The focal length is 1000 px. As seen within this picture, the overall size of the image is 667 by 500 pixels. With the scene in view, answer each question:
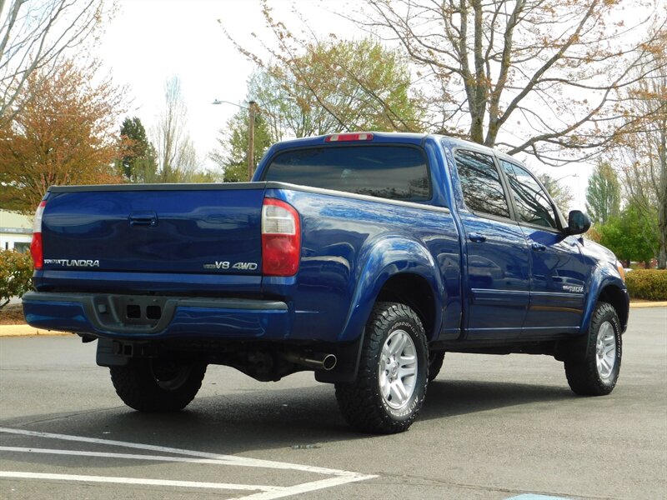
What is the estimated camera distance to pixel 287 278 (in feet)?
18.8

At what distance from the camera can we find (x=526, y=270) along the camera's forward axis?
812 cm

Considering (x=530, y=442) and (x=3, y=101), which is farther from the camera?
(x=3, y=101)

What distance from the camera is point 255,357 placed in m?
6.30

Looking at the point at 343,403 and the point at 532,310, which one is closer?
the point at 343,403

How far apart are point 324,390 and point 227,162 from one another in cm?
4649

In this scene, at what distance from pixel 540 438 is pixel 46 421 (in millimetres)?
3446

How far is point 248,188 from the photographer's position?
5.81 m

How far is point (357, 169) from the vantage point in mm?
7809

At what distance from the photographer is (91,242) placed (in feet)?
20.7

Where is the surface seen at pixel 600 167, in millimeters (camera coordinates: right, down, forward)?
(6168, -1915, 23109)

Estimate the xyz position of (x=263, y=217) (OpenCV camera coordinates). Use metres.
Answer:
(-0.40, -0.18, 5.73)

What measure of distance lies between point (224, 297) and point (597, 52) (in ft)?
55.0

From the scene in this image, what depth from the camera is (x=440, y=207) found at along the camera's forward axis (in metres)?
7.33

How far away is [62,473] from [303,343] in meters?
1.63

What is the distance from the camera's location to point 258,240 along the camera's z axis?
574 cm

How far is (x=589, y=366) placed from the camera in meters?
9.02

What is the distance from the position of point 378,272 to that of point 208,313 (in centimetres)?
117

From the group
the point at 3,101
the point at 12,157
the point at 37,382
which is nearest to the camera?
the point at 37,382

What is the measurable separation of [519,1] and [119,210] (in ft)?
54.1

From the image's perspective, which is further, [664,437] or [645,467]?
[664,437]

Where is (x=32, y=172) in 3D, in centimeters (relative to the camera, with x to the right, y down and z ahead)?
(-1018, -263, 3381)

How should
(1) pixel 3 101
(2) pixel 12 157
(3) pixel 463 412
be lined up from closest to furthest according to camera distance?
(3) pixel 463 412 < (1) pixel 3 101 < (2) pixel 12 157
